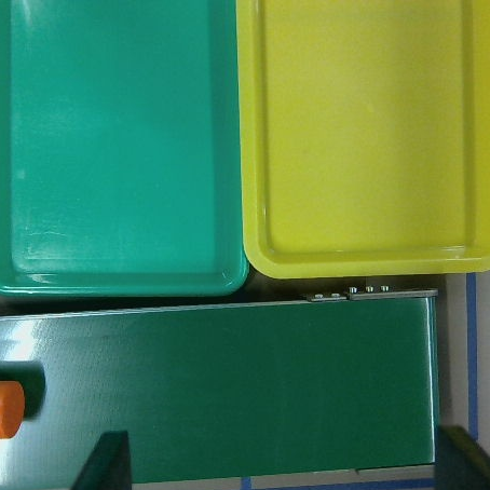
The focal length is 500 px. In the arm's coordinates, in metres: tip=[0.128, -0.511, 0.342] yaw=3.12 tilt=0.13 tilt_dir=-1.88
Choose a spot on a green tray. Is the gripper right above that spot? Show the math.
Green tray: pixel (108, 126)
Going straight down, the gripper lands at: (245, 334)
Gap right in the picture ~ -0.130 m
Gap up in the picture ~ 0.200 m
Picture right, in the arm's axes = (cos(yaw), sin(yaw)) = (cos(3.12), sin(3.12)) = (-1.000, 0.022)
Picture up, in the arm's axes = (-sin(yaw), cos(yaw)) = (-0.022, -1.000)
Move = gap right * picture right + gap up * picture up = -0.130 * (-1.000, 0.022) + 0.200 * (-0.022, -1.000) = (0.126, -0.203) m
New position = tip + move = (0.128, -0.511) + (0.126, -0.203) = (0.254, -0.714) m
Length of the move = sqrt(0.126**2 + (-0.203)**2) = 0.239 m
Lined up (within 0.02 m)? 0.239 >= 0.02, so no
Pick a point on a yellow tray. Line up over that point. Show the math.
Yellow tray: pixel (377, 101)
Going straight down, the gripper lands at: (245, 334)
Gap right in the picture ~ 0.138 m
Gap up in the picture ~ 0.225 m
Picture right, in the arm's axes = (cos(yaw), sin(yaw)) = (cos(3.12), sin(3.12)) = (-1.000, 0.022)
Picture up, in the arm's axes = (-sin(yaw), cos(yaw)) = (-0.022, -1.000)
Move = gap right * picture right + gap up * picture up = 0.138 * (-1.000, 0.022) + 0.225 * (-0.022, -1.000) = (-0.143, -0.222) m
New position = tip + move = (0.128, -0.511) + (-0.143, -0.222) = (-0.015, -0.733) m
Length of the move = sqrt((-0.143)**2 + (-0.222)**2) = 0.264 m
Lined up to begin with (within 0.02 m)? 0.264 >= 0.02, so no
